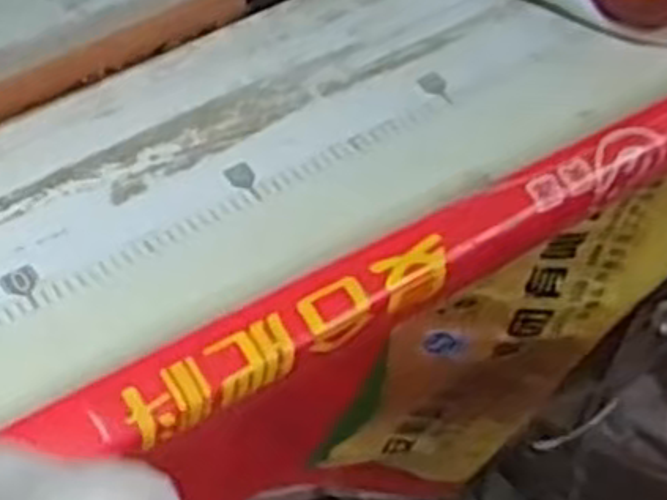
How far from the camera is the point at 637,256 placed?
0.683m

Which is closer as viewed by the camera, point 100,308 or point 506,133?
point 100,308

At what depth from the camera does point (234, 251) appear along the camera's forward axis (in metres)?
0.422

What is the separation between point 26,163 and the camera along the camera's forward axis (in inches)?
16.55

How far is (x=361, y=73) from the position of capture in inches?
19.12

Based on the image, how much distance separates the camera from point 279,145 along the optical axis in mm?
455

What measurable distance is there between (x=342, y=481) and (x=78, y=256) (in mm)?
617

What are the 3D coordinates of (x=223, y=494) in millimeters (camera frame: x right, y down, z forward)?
(-77, 169, 758)

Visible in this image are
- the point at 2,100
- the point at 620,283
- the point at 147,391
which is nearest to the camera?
the point at 147,391

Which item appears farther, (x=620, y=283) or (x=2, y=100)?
(x=620, y=283)

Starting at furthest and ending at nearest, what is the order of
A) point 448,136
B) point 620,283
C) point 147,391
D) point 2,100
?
point 620,283 → point 448,136 → point 2,100 → point 147,391

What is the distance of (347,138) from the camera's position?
0.464 m

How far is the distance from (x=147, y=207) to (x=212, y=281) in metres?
0.042

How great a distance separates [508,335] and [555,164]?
24.3 centimetres

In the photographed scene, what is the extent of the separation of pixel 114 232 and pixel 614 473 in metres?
0.899

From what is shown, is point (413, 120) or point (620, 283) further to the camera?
point (620, 283)

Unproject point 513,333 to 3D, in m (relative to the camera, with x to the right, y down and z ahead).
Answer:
(0.106, 0.051, 0.704)

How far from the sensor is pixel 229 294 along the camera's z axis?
0.411 m

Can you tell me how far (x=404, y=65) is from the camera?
1.617 ft

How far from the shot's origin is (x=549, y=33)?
0.523 m

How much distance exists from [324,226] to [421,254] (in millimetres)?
39

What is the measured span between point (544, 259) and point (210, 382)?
332mm

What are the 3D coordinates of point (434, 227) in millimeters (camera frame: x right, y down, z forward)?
(38, -9, 444)
